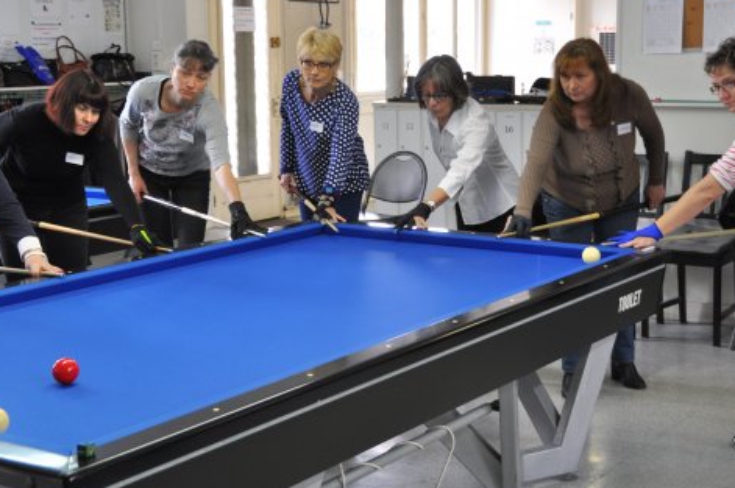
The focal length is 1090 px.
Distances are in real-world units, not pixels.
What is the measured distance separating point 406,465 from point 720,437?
114cm

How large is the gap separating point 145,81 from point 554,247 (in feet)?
6.39

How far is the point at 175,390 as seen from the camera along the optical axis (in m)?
2.08

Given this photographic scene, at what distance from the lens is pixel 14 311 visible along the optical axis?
270 centimetres

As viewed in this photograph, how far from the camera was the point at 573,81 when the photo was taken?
3.98 m

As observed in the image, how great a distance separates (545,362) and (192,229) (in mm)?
2136

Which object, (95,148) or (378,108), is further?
(378,108)

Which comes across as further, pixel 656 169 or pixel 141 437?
pixel 656 169

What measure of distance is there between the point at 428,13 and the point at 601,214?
288 inches

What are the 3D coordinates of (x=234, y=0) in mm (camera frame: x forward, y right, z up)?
(8704, -1063, 1950)

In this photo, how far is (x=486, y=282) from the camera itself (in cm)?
298

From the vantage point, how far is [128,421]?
1901mm

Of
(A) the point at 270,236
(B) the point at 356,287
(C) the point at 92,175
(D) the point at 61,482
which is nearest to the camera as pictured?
(D) the point at 61,482

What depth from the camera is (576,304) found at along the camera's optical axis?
2.87m

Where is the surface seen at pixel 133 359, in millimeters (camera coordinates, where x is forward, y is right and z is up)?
(2287, -488, -241)

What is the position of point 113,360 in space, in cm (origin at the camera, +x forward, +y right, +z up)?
(228, -53, -24)

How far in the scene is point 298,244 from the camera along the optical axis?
360cm

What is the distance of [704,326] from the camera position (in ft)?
17.7

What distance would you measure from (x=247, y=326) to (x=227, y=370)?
35cm

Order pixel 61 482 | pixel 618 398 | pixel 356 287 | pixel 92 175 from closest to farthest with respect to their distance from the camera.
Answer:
pixel 61 482 < pixel 356 287 < pixel 618 398 < pixel 92 175

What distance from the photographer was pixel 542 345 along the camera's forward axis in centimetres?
276

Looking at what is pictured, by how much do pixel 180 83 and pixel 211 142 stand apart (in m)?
0.27

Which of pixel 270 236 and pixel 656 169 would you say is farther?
pixel 656 169
